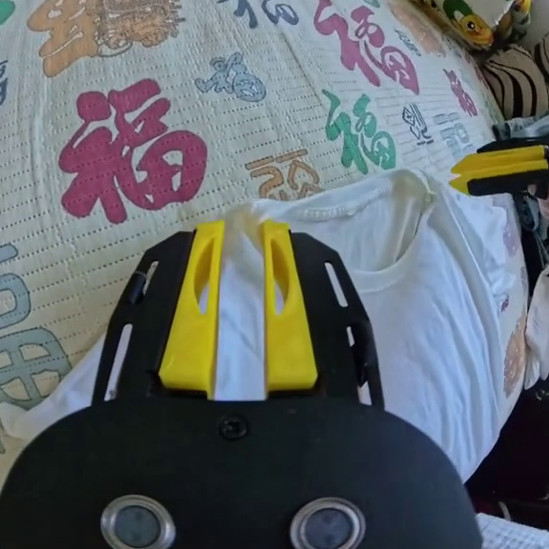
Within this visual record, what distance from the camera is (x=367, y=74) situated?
24.5 cm

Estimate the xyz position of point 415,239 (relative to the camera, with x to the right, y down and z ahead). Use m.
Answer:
(0.142, -0.029, 0.250)

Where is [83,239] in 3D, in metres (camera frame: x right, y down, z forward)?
(-0.120, -0.017, 0.141)

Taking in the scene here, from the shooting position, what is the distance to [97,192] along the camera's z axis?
0.143 metres

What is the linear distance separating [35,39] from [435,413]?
55.3 centimetres

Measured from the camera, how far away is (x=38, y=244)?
0.128 m

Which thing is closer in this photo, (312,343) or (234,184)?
(312,343)

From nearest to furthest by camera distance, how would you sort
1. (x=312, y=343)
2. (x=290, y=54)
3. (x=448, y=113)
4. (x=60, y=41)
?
1. (x=312, y=343)
2. (x=60, y=41)
3. (x=290, y=54)
4. (x=448, y=113)

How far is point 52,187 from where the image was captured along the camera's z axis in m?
0.130

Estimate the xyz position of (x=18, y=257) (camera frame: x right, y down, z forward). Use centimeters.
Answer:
(-16.3, -0.1, 12.3)

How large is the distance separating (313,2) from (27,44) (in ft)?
1.118

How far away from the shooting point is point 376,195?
228 mm

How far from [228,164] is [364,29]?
0.316m

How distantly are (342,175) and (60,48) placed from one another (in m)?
0.276

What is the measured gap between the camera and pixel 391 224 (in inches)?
9.27

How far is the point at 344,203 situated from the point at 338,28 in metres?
0.247

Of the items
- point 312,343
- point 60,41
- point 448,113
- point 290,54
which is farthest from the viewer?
point 448,113

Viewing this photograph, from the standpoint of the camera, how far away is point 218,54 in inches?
6.94

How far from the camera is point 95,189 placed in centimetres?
14.3

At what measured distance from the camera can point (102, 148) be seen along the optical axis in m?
0.143

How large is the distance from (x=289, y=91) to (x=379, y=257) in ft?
0.553

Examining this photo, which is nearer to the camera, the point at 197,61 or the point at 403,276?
the point at 197,61

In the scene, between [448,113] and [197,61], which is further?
[448,113]
